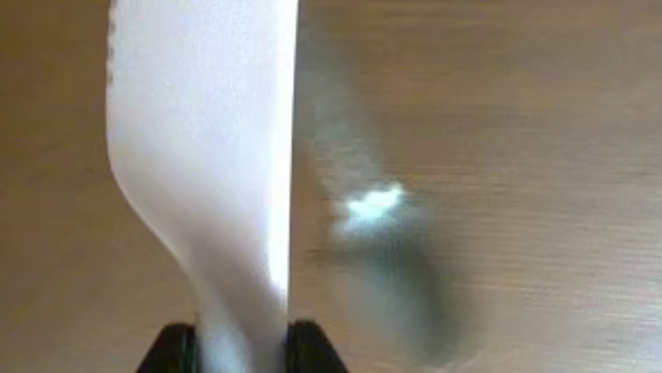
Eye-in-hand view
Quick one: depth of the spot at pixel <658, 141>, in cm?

19.1 cm

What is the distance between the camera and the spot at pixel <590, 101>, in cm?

18.6 cm

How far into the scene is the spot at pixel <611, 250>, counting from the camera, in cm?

20.0 cm

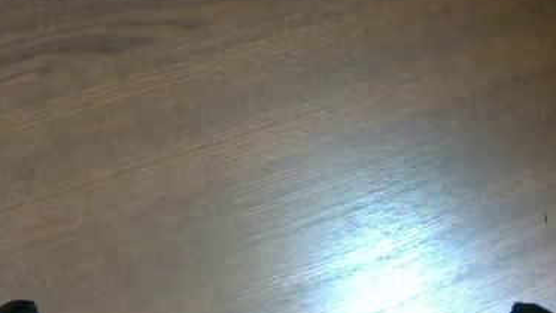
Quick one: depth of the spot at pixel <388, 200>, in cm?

36.2 cm

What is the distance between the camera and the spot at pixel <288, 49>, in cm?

32.4 cm

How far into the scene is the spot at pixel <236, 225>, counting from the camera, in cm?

33.4 cm

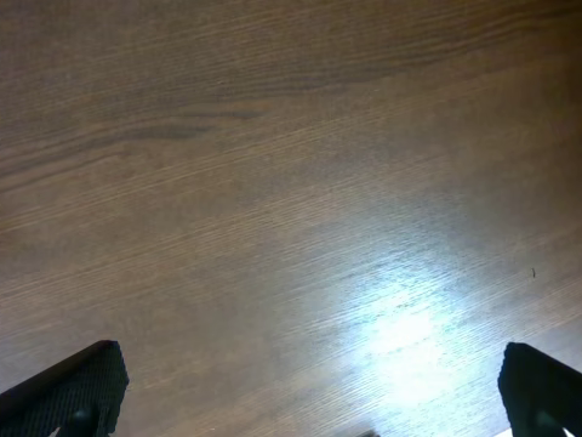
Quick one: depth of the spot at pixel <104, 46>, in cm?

28.4 cm

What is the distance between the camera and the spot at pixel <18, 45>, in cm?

27.4 cm

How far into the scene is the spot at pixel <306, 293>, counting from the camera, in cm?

34.1 cm

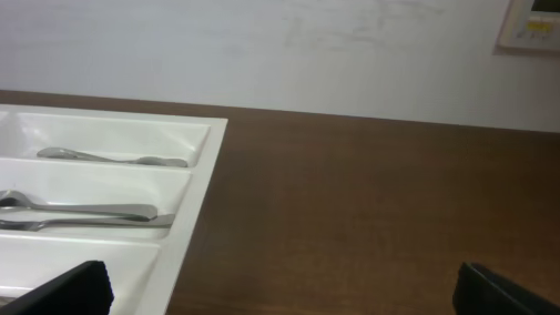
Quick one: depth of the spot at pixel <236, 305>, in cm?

28.6 cm

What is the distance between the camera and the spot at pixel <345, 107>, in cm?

61.4 cm

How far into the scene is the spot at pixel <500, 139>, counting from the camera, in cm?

58.9 cm

